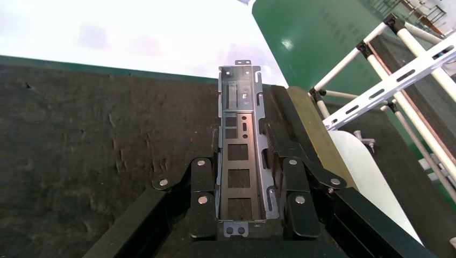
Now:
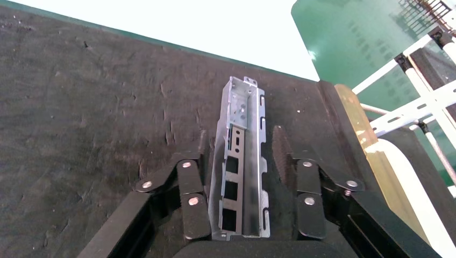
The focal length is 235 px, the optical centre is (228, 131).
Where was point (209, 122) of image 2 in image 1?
[160, 145]
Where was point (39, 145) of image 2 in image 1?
out of view
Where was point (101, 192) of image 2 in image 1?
[52, 230]
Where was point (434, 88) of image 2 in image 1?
[392, 72]
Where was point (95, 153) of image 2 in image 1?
[43, 194]
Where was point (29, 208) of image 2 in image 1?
out of view
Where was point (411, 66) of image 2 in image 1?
[371, 53]
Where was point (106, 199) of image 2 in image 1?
[57, 237]
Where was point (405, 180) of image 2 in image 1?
[362, 168]
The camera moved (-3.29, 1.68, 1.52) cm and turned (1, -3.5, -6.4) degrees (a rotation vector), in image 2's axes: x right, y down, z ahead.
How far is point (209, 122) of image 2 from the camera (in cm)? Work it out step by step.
In image 1: (160, 145)
Lens distortion: small
Without the rotation = (160, 145) rotated by (-1, 3.5, 6.4) degrees = (174, 142)
Shift in x = 174 - 209 = -35 px
Pixels from centre = 174 - 228 = -54 px
Depth = (focal length * move right - pixels from centre * move ahead) / shift = (235 * (-3.29) - (-54) * 1.52) / (-35) = (-773.15 - (-82.08)) / (-35) = -691.07 / (-35) = 19.7 cm
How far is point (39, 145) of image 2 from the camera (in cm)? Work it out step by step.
In image 1: out of view, so can't triangulate
Depth by eye ~ 12.9 cm
